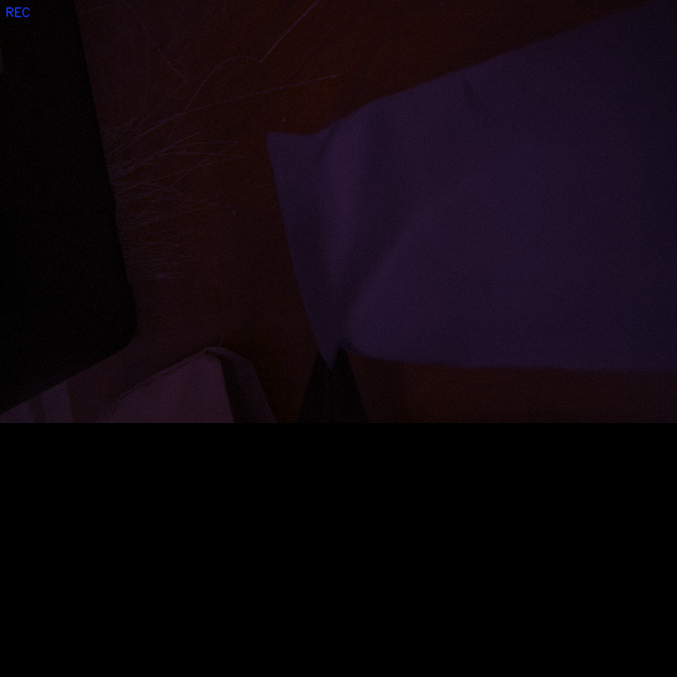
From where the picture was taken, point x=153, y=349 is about 0.186 metres away.
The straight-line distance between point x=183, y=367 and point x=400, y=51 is 0.193 metres.
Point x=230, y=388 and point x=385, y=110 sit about 0.145 metres from each other.
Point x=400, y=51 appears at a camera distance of 0.094 metres.
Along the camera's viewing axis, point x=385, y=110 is 0.095 metres out.
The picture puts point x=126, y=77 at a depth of 0.170 metres.
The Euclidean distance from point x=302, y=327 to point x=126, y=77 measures 0.204 metres.
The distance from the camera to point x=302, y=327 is 0.125 metres.
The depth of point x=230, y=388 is 0.121 metres.
